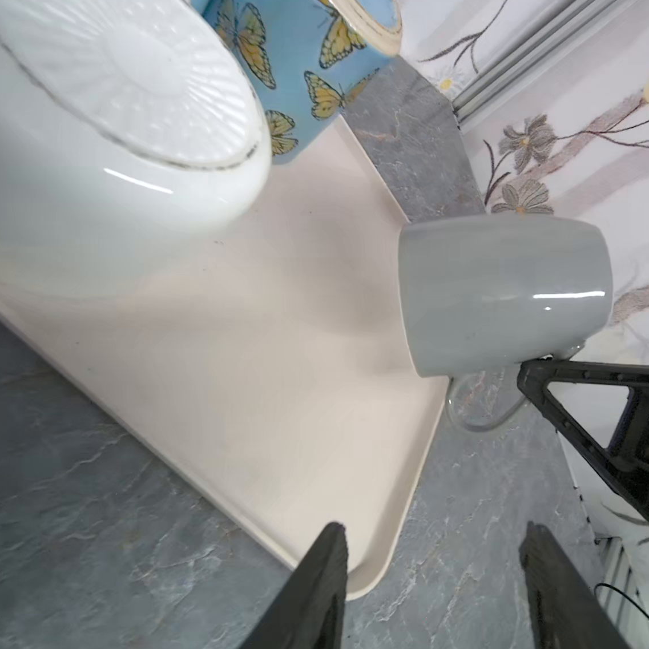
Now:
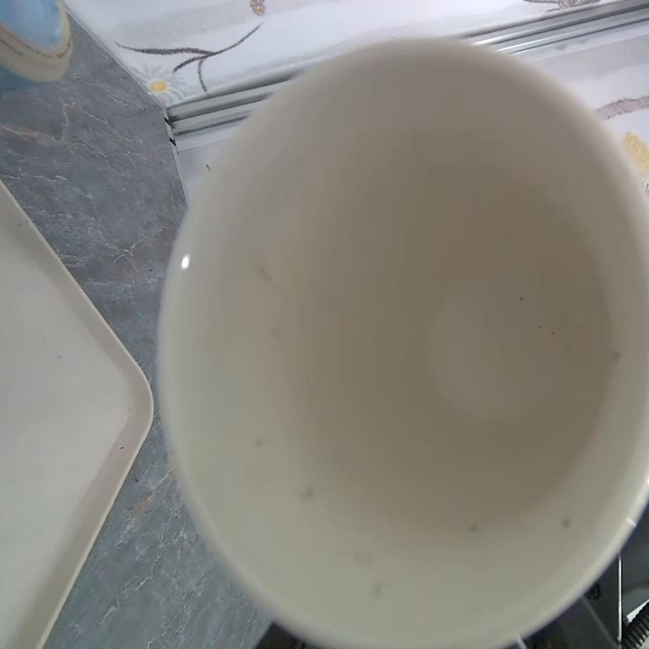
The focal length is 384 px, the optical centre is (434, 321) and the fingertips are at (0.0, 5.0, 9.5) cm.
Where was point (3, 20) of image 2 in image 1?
[372, 13]
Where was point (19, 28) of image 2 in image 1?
[379, 16]
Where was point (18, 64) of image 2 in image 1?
[380, 43]
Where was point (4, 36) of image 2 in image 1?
[373, 24]
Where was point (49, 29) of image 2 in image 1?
[391, 13]
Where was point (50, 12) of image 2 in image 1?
[391, 3]
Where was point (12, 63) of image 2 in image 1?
[377, 44]
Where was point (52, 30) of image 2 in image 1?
[392, 14]
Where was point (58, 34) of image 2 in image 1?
[395, 17]
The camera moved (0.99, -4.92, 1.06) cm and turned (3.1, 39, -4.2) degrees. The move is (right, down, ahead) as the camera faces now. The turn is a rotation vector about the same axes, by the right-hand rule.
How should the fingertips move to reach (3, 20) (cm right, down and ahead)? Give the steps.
Same point in image 1: (372, 13)
Lens distortion: small
Corrected for the turn = (372, 13) rotated by (-3.1, -39, 4.2) degrees = (60, -91)
Parallax in y = -91 - 20 = -111 px
Pixels from centre = -91 - 321 = -412 px
Depth = (focal length * move down - pixels from centre * move ahead) / parallax = (384 * (-4.92) - (-412) * 1.06) / (-111) = (-1889.28 - (-436.72)) / (-111) = -1452.56 / (-111) = 13.1 cm
Right of the camera ≈ -14.8 cm
Down from the camera ≈ -9.6 cm
Offset = (right, down, depth) - fingertips = (-14.8, -9.6, 13.1) - (0.0, 5.0, 9.5) = (-14.8, -14.6, 3.6) cm
Would the fingertips close on that exact spot? no
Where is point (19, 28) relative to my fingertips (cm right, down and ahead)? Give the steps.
Same point in image 1: (379, 16)
Lens distortion: small
Corrected for the turn = (379, 16) rotated by (-3.1, -39, 4.2) degrees = (72, -80)
Parallax in y = -80 - 28 = -108 px
Pixels from centre = -80 - 321 = -401 px
Depth = (focal length * move down - pixels from centre * move ahead) / parallax = (384 * (-4.92) - (-401) * 1.06) / (-108) = (-1889.28 - (-425.06)) / (-108) = -1464.22 / (-108) = 13.6 cm
Right of the camera ≈ -14.8 cm
Down from the camera ≈ -9.8 cm
Offset = (right, down, depth) - fingertips = (-14.8, -9.8, 13.6) - (0.0, 5.0, 9.5) = (-14.8, -14.8, 4.1) cm
Would the fingertips close on that exact spot? no
